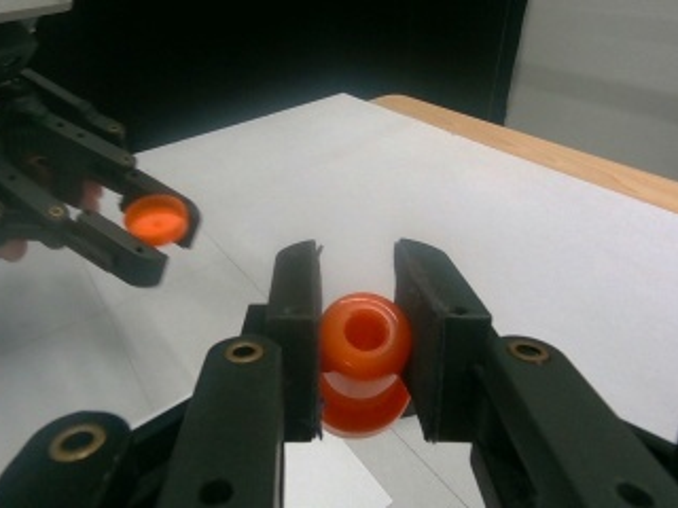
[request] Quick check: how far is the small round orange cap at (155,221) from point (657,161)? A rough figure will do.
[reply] Just about 169 centimeters.
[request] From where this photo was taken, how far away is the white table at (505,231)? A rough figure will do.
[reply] That's 36 centimeters.
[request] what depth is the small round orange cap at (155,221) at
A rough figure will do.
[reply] Approximately 19 centimeters.
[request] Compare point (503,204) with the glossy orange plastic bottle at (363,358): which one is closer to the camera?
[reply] The glossy orange plastic bottle at (363,358) is in front.
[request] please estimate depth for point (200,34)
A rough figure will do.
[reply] 65 centimeters, roughly.
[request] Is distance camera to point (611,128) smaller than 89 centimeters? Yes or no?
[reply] no
